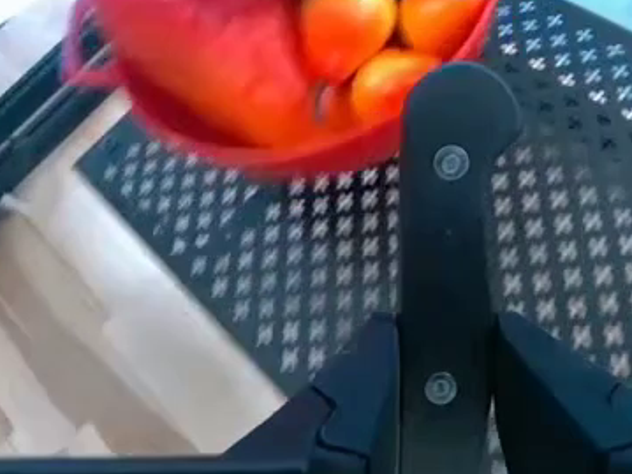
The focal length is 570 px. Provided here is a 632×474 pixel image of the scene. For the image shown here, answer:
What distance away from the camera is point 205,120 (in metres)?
0.214

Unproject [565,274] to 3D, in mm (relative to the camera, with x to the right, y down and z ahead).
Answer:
(93, 14, 202)

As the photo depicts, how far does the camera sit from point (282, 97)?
0.202 m

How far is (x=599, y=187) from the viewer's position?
21.1 cm

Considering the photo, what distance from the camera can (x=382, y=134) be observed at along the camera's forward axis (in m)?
0.182

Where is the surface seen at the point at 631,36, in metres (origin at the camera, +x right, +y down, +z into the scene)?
(0.137, -0.088, 0.232)

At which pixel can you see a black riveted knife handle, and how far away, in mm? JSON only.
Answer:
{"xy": [442, 252], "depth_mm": 92}

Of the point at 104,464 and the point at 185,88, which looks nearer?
the point at 104,464

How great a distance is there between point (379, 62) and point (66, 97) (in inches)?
16.44

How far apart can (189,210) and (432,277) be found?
20.1 cm

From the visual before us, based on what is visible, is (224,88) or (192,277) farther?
(192,277)

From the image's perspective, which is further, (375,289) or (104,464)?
(375,289)

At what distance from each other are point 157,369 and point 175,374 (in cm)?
1.5

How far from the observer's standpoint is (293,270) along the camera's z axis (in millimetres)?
244

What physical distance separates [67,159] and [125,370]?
205 mm

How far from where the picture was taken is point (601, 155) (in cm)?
21.6

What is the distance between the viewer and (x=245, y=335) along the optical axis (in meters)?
0.240

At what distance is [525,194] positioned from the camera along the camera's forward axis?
22.1cm
